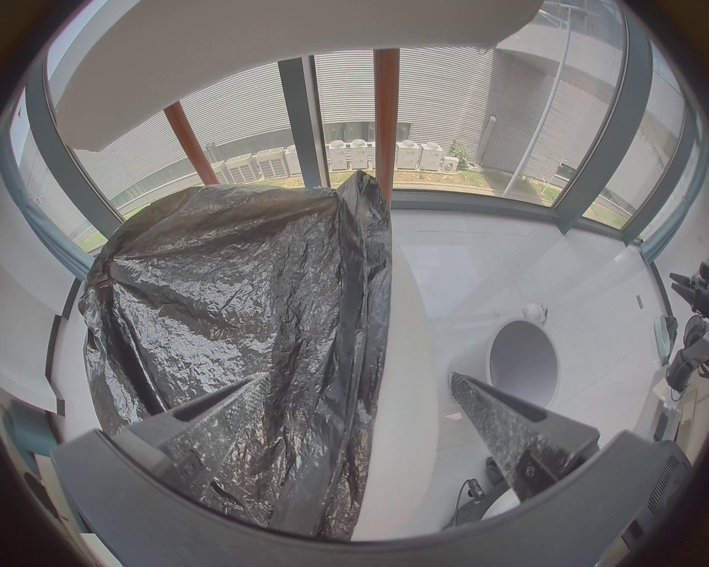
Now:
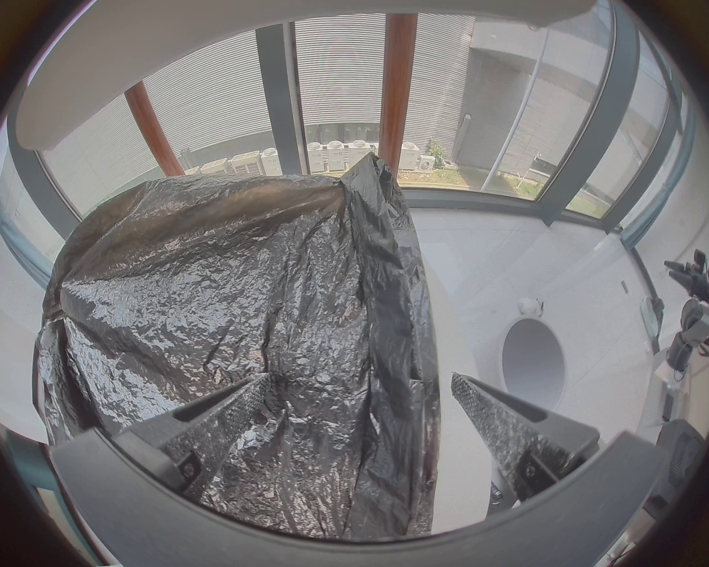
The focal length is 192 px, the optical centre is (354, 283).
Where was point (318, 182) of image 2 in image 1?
[318, 193]
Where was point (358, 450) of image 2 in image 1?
[321, 381]
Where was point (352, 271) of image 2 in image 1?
[335, 258]
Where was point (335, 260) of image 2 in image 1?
[324, 250]
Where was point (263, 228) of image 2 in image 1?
[277, 224]
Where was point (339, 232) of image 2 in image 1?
[330, 230]
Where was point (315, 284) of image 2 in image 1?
[308, 265]
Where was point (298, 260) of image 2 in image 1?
[298, 248]
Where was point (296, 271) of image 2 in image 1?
[296, 255]
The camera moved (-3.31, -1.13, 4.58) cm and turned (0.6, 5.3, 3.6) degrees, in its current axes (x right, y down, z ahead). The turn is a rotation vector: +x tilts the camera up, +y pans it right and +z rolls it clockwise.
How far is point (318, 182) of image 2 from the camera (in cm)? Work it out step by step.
In image 1: (318, 193)
Lens distortion: too large to triangulate
Estimated depth ≈ 14.2 cm
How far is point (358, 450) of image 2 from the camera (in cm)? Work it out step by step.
In image 1: (321, 381)
Lens distortion: too large to triangulate
Estimated depth ≈ 7.8 cm
